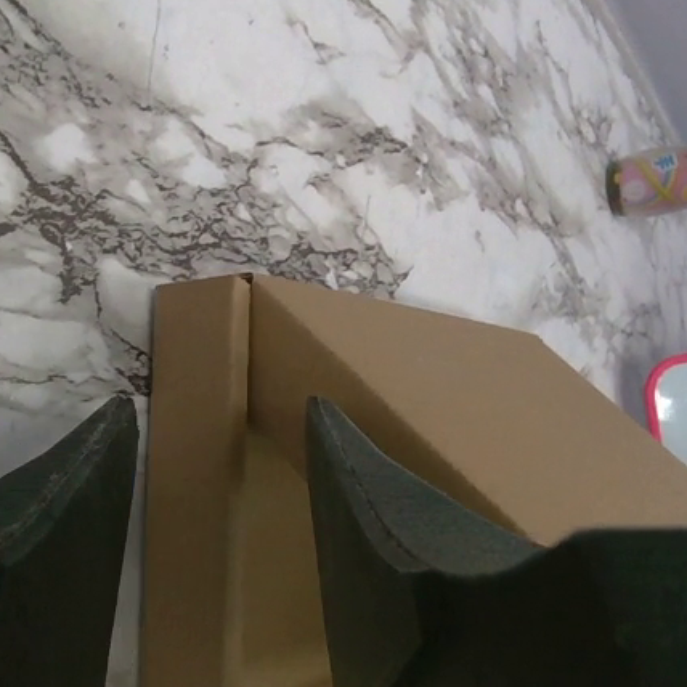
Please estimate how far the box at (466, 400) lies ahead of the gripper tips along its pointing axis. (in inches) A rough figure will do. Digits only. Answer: 1
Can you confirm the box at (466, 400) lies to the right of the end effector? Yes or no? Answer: yes
